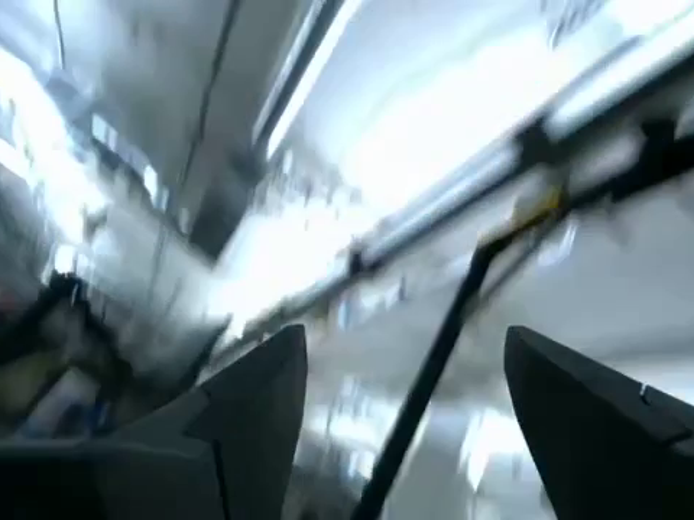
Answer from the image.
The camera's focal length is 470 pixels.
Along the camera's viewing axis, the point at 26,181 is 289.6 centimeters out.
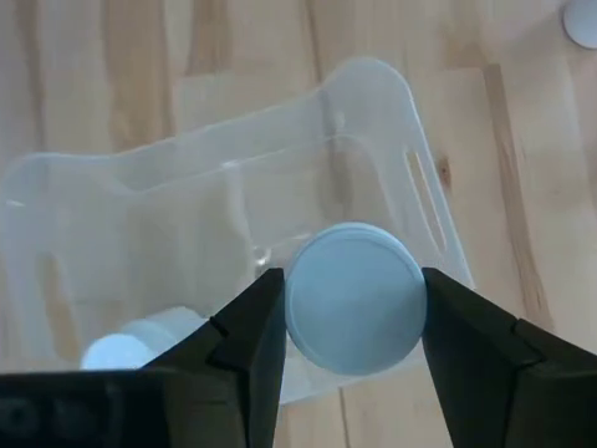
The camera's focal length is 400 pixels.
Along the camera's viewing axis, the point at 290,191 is 26.6 centimeters out.
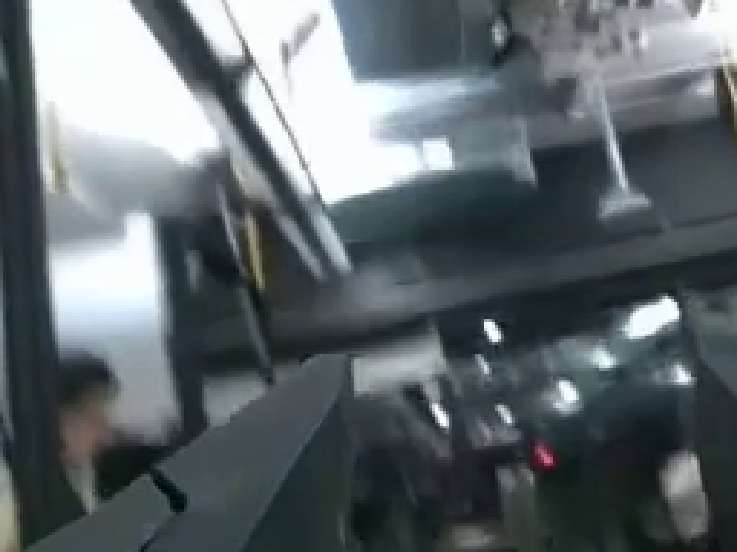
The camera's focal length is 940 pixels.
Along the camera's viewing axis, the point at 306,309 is 472.8 centimeters out.
